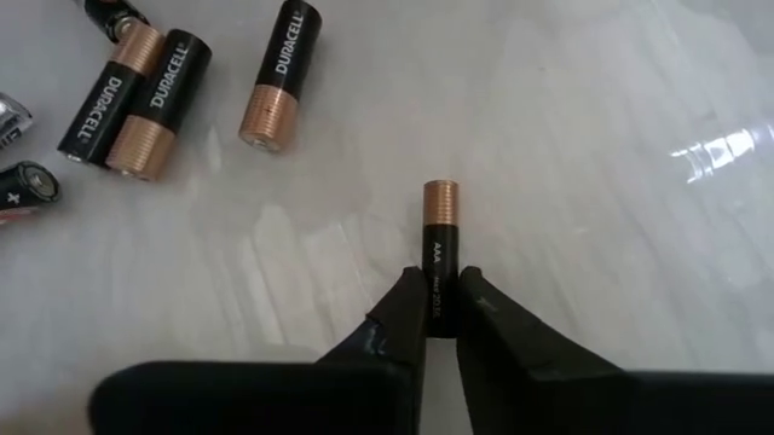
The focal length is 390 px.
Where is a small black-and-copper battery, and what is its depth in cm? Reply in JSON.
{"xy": [87, 143], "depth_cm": 11.4}
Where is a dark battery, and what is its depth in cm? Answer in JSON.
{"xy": [114, 25], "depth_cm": 12.8}
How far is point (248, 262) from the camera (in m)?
0.12
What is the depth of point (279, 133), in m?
0.12
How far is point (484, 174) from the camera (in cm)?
11.9
